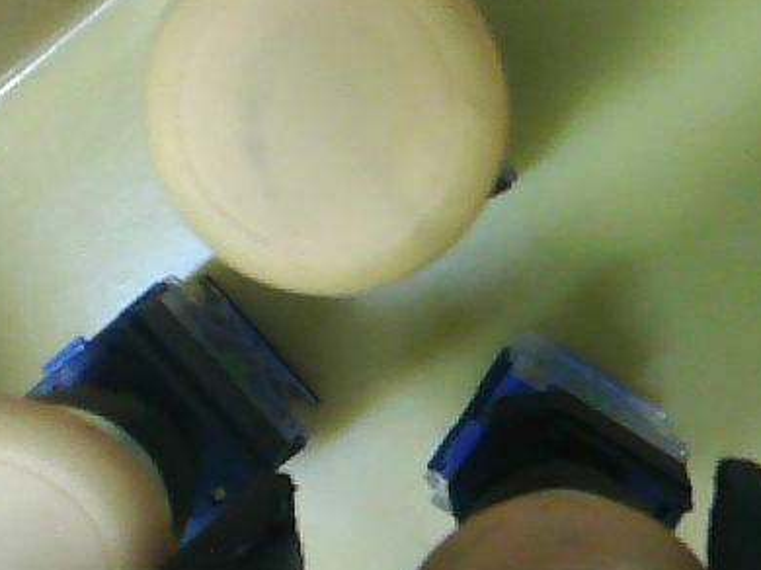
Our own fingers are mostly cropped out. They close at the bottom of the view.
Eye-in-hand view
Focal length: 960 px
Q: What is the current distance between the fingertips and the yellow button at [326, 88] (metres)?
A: 0.058 metres away.
